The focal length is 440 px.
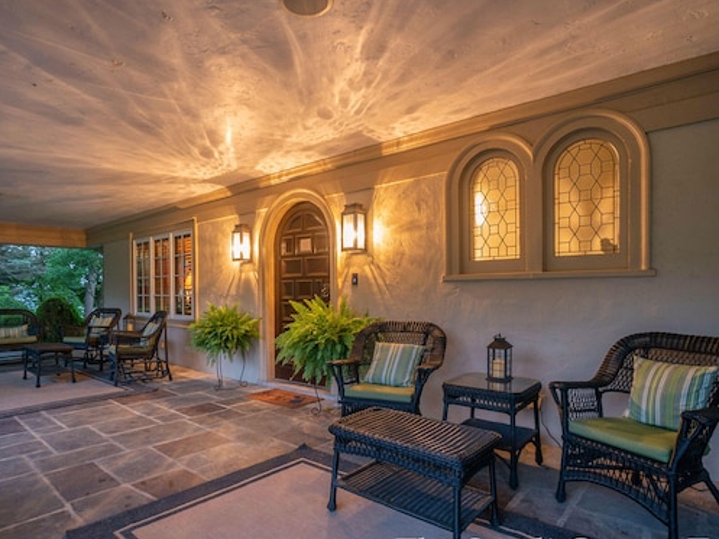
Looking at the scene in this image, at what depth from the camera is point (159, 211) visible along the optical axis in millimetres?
7166

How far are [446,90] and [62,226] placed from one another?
8571mm

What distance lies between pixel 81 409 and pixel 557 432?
4.44 m

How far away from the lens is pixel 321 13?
2.29 meters

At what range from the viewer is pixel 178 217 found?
22.5ft

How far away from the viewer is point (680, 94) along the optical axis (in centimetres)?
300

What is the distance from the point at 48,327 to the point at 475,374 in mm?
9119

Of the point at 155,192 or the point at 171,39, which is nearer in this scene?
the point at 171,39

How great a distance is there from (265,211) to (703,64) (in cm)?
427

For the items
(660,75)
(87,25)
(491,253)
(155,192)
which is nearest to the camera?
(87,25)

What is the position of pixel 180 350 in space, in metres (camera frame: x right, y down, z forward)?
(-2.87, 1.29, 6.85)

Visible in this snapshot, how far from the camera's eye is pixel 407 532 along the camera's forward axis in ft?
7.21

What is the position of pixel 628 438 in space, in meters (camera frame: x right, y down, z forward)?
(1.37, 0.87, 2.33)

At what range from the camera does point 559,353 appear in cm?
341

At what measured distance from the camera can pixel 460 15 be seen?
235 cm

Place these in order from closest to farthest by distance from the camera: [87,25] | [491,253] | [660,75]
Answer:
[87,25]
[660,75]
[491,253]

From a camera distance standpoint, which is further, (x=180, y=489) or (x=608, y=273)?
(x=608, y=273)

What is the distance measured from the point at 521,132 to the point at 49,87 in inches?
136

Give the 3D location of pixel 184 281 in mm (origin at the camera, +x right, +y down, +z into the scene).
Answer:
(-2776, 185, 6821)

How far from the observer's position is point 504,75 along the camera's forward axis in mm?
3061

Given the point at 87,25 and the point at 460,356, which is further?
the point at 460,356

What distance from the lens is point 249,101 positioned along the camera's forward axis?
3.32 metres

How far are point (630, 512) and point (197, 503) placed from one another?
2.38 metres
